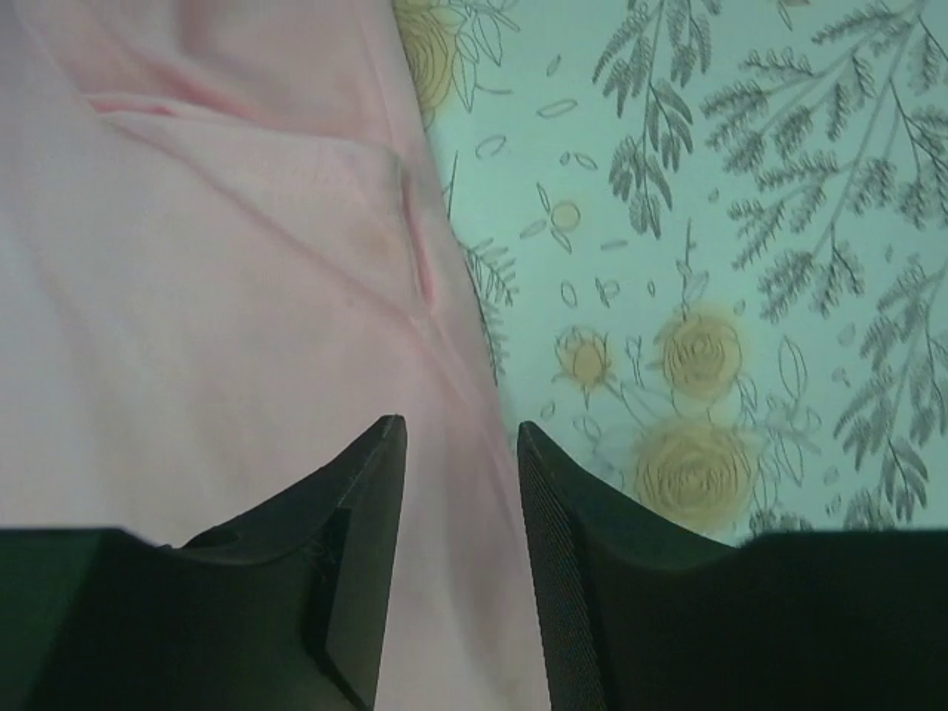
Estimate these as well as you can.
If the robot picked up the pink cloth at <234, 280>, which horizontal direction would it need to carry it to reach the floral cloth at <696, 188>? -> Right.
fingertips past the floral cloth at <696, 188> after moving the gripper 180 millimetres forward? (Y/N) -> Y.
